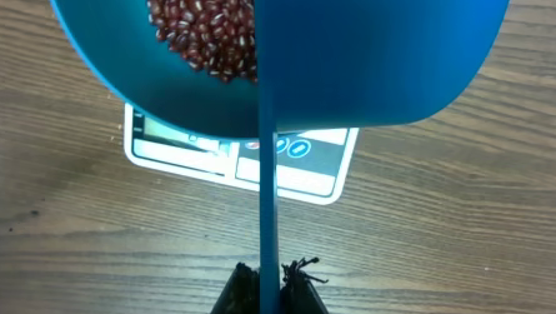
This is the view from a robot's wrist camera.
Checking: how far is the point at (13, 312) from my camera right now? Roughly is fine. ~35 centimeters.
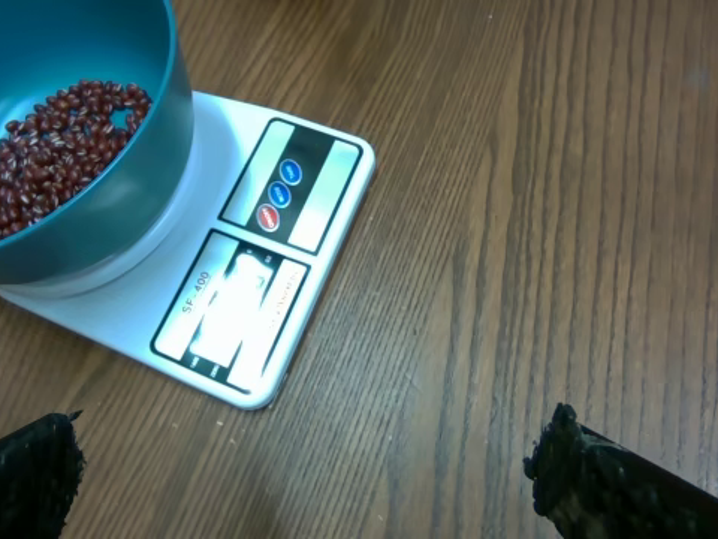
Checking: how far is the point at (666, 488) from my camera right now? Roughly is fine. ~7 centimeters.
